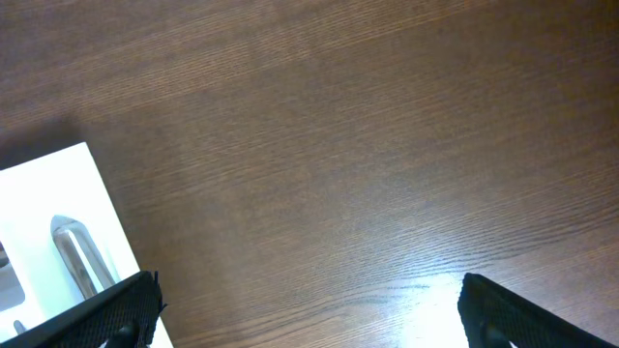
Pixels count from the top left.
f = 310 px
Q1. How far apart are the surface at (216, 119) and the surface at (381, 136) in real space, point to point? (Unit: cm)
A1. about 17.1 cm

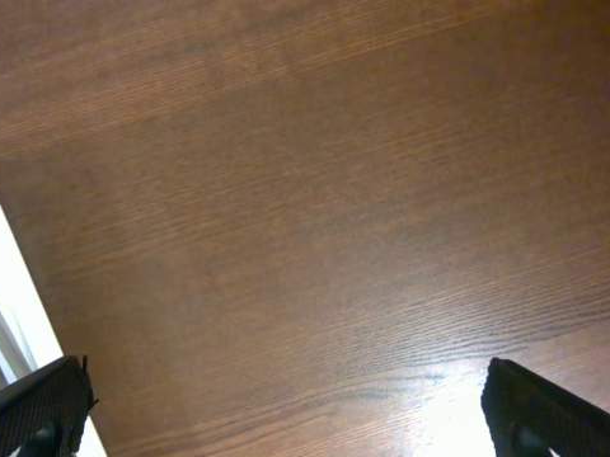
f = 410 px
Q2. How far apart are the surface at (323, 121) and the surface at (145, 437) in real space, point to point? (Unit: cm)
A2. about 28.8 cm

